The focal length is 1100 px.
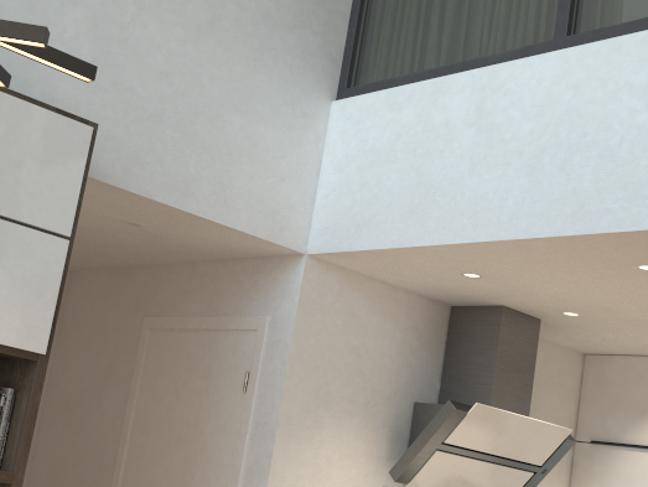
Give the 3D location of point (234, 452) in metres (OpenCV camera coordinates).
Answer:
(-0.39, 0.90, 4.71)

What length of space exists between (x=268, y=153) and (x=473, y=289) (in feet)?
3.59

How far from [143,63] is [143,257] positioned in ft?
4.69

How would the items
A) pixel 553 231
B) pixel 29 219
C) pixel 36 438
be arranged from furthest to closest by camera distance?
pixel 36 438, pixel 553 231, pixel 29 219

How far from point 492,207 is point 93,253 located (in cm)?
232

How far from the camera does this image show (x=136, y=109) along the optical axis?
164 inches

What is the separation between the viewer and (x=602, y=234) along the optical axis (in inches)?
145

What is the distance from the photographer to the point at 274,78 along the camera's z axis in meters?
4.65

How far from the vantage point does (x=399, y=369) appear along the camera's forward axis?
16.7ft

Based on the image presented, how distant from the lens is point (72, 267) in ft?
19.8

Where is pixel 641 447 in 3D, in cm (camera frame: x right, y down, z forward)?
(161, 104, 570)

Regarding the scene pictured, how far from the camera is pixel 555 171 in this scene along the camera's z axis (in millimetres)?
3880

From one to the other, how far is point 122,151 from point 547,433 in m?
2.42

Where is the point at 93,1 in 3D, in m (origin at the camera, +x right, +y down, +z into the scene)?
(-0.86, -0.90, 4.06)

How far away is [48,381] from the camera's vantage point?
238 inches

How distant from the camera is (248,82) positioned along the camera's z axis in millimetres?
4558

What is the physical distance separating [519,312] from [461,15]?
4.82 feet

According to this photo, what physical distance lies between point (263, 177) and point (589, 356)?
240 centimetres

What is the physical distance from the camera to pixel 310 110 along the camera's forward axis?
479 cm

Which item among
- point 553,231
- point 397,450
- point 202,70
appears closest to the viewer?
point 553,231

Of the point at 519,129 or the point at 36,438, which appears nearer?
the point at 519,129

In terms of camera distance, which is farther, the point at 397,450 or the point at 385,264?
the point at 397,450

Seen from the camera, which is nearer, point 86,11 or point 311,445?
point 86,11
